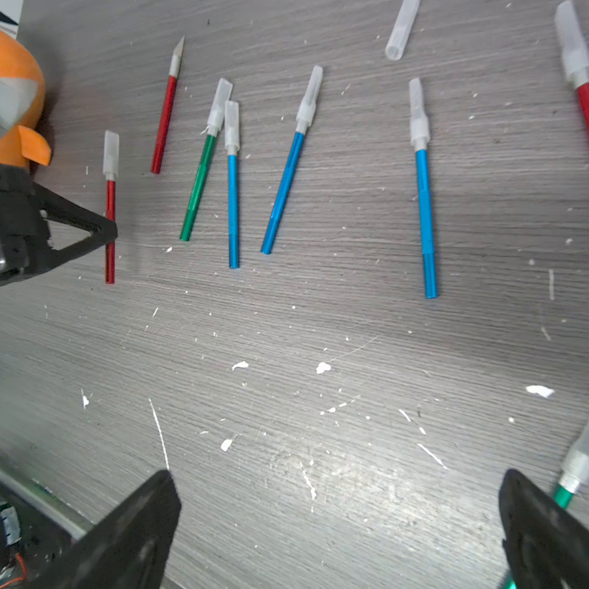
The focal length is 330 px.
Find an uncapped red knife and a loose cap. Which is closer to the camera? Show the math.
Uncapped red knife: at (163, 122), depth: about 33.9 cm
Loose cap: at (400, 27), depth: about 24.0 cm
Compare the depths: 24.0 < 33.9
Closer: loose cap
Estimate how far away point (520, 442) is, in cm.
18.9
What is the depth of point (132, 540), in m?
0.074
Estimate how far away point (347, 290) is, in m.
0.242
